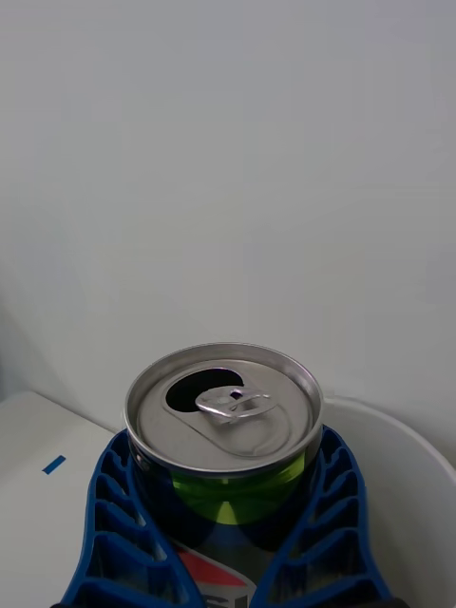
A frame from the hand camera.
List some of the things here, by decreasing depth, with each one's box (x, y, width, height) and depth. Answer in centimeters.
- blue tape piece: [43, 455, 23, 20]; 63.8 cm
- white round bin: [324, 398, 132, 210]; 30.5 cm

